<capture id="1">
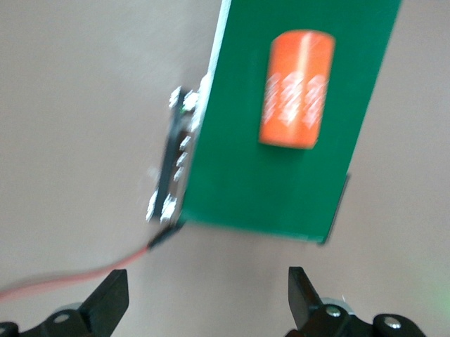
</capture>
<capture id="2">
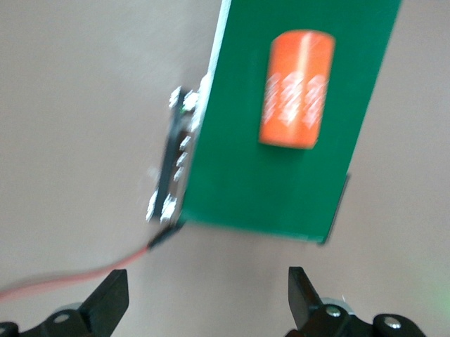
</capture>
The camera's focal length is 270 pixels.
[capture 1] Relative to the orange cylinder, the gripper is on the left.
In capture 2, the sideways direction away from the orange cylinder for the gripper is left.
